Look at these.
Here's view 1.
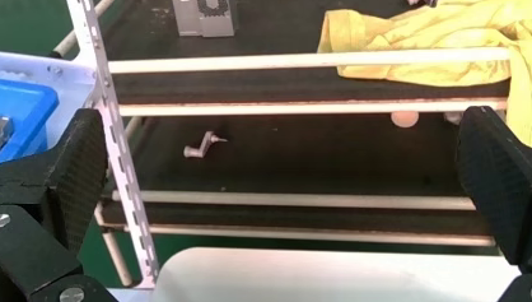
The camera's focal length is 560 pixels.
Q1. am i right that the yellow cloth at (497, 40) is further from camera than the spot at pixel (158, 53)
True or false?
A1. false

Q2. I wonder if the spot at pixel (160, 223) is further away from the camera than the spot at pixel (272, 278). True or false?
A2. true

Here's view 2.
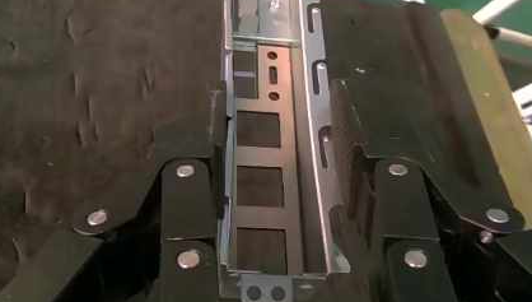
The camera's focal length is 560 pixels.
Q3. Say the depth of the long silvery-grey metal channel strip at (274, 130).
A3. Roughly 0.17 m.

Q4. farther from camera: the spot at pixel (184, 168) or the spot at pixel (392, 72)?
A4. The spot at pixel (392, 72) is farther.

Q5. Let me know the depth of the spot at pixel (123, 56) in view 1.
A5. Close to 1.31 m.

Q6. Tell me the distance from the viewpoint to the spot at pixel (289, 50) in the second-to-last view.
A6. That's 1.27 m.

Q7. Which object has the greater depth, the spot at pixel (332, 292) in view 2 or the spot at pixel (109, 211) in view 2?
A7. The spot at pixel (332, 292) in view 2.

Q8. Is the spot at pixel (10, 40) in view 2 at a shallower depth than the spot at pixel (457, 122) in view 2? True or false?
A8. true

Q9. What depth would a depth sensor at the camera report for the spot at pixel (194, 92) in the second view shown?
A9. Looks like 0.23 m.

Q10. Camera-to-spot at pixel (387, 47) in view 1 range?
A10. I'd say 1.14 m.

